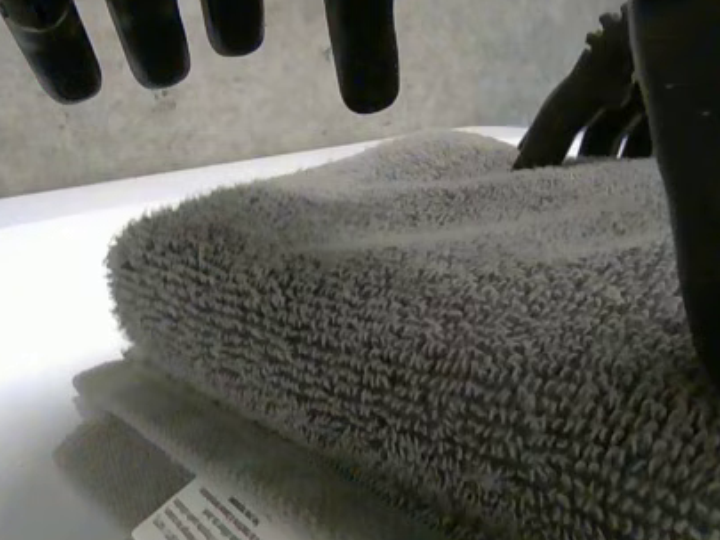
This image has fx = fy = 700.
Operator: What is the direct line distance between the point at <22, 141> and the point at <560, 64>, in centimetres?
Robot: ~76.4 centimetres
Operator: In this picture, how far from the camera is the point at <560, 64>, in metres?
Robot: ~1.047 metres
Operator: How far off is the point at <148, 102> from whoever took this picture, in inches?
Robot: ~26.7 inches
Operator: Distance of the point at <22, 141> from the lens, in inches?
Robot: ~24.3 inches
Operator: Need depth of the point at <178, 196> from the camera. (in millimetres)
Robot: ~611 millimetres
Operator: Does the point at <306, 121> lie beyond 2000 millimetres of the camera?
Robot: No
